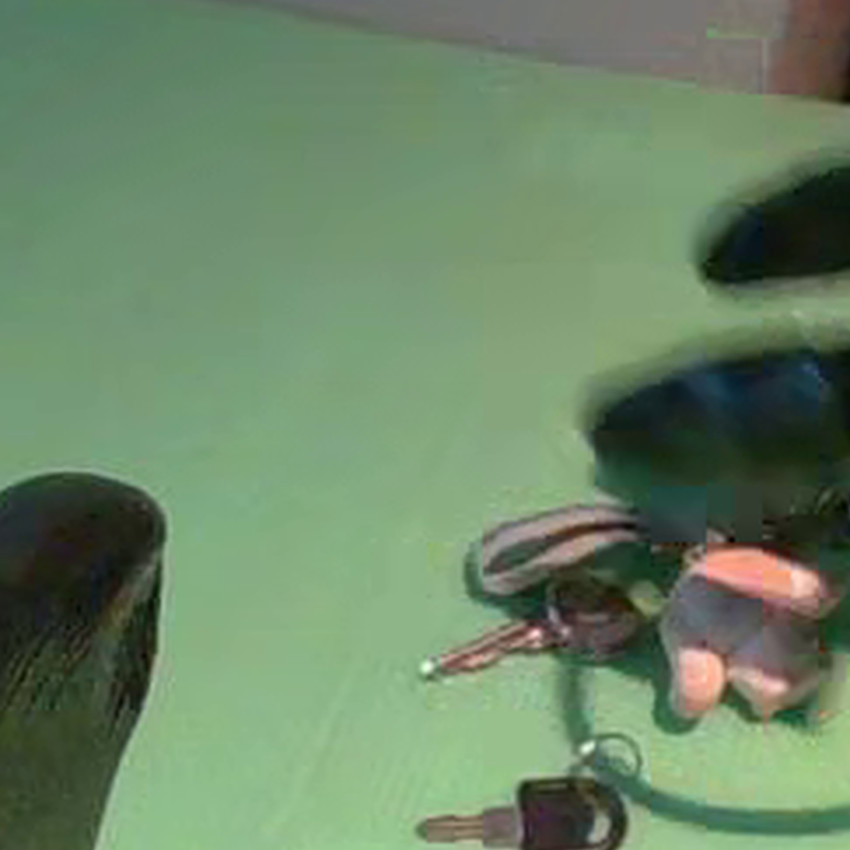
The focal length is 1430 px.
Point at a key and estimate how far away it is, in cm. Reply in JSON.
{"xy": [564, 823], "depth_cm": 27.8}
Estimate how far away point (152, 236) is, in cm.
42.5
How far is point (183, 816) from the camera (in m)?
0.279
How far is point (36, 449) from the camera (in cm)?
35.5
